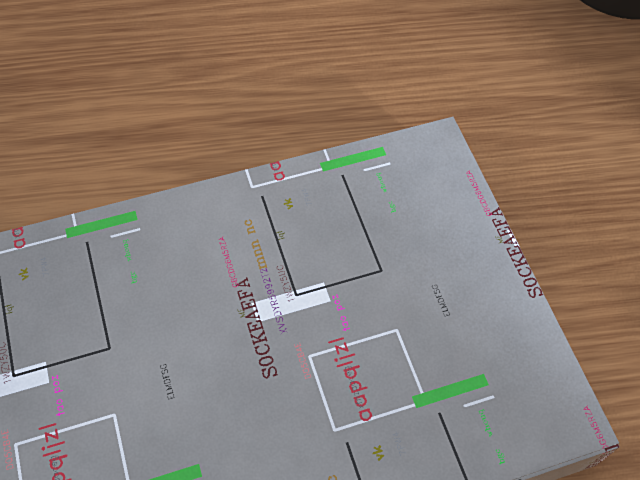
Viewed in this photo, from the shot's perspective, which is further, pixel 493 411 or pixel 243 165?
pixel 243 165

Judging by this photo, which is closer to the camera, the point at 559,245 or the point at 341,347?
the point at 341,347

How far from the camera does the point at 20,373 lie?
0.827 ft

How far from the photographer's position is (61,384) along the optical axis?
251 mm

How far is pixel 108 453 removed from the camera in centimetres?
24.0

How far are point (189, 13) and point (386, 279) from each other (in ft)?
0.55

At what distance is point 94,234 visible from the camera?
277 mm

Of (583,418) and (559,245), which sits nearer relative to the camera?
(583,418)

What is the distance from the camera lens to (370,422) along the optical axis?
24.7 centimetres

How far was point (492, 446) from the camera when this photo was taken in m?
0.24

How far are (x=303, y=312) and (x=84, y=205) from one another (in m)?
0.10

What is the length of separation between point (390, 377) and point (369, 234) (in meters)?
0.05

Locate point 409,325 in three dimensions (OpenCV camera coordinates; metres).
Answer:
(0.029, 0.028, 0.263)

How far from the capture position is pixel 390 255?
0.903 ft

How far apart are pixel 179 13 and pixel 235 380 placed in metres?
0.18

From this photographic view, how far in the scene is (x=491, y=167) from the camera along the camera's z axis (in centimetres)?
32.3

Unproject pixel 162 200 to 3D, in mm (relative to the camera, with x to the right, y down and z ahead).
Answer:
(-56, -14, 284)

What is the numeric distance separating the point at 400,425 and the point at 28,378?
0.12 metres

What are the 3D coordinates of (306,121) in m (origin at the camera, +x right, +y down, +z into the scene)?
(-0.006, -0.049, 0.333)

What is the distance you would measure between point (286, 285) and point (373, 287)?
2.9 centimetres

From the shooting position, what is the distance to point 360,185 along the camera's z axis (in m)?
0.29
